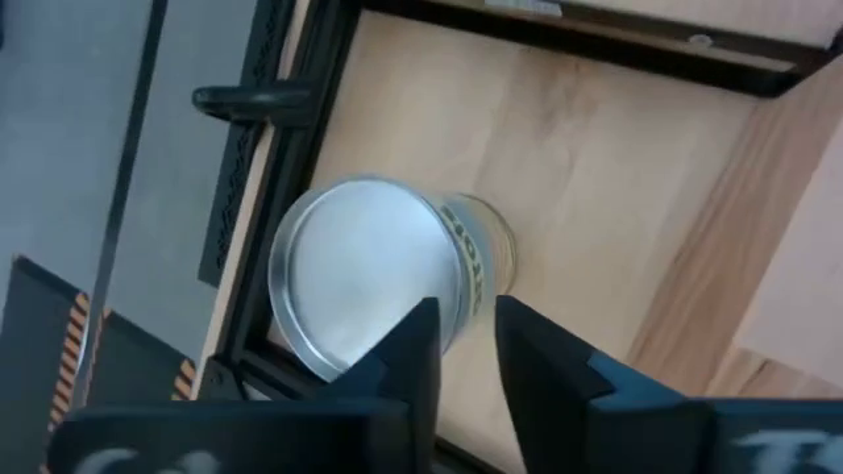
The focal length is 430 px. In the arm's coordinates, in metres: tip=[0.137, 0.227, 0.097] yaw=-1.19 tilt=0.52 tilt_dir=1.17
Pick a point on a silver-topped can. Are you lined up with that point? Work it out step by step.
Silver-topped can: at (382, 245)
Going straight down, the gripper lands at: (485, 304)
Gap right in the image ≈ -0.027 m
Gap up in the image ≈ 0.018 m
Image right, in the arm's axes = (cos(yaw), sin(yaw)) = (cos(-1.19), sin(-1.19)) = (0.372, -0.928)
Image up, in the arm's axes = (-sin(yaw), cos(yaw)) = (0.928, 0.372)
Move = gap right × image right + gap up × image up = -0.027 × (0.372, -0.928) + 0.018 × (0.928, 0.372) = (0.007, 0.032) m
Goal = tip + move = (0.137, 0.227) + (0.007, 0.032) = (0.144, 0.259) m
Length of the move = √(0.007² + 0.032²) = 0.033 m
Lined up (within 0.02 m)? 0.033 ≥ 0.02, so no
